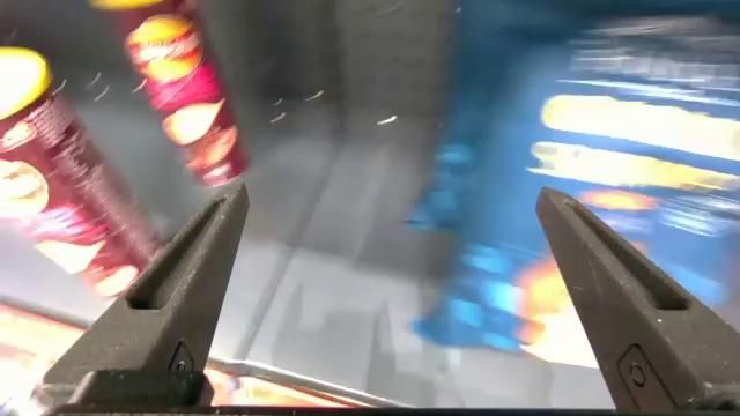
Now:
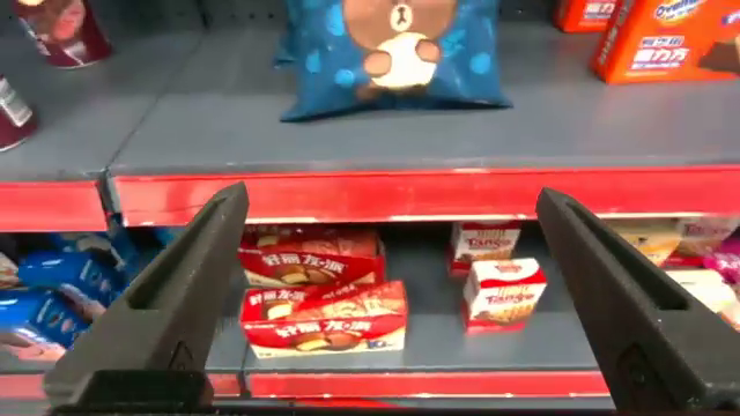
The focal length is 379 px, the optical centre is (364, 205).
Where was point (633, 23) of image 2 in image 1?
out of view
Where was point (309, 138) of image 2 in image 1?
[439, 366]
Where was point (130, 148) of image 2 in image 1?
[261, 331]
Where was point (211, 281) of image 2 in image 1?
on the gripper
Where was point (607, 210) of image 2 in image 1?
out of view
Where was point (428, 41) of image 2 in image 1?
hidden
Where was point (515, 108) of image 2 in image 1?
hidden
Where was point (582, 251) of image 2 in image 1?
on the gripper
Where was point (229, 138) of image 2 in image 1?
[357, 343]
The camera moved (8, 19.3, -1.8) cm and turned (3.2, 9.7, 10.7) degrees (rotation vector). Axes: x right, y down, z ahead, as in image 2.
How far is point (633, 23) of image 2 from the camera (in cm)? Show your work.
In image 1: out of view, so can't triangulate
Depth ≈ 34.2 cm
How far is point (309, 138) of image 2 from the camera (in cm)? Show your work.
In image 1: (439, 366)
Lens distortion: small
Corrected for the turn = (439, 366) rotated by (-3.2, -9.7, -10.7) degrees = (406, 376)
Shift in y = 376 - 138 = 238 px
Pixels from centre = 376 - 205 = 171 px
Depth = (focal length · move down - pixels from centre · move ahead) / shift = (379 · 19.3 - 171 · (-1.8)) / 238 = (7314.7 - (-307.8)) / 238 = 7622.5 / 238 = 32.0 cm
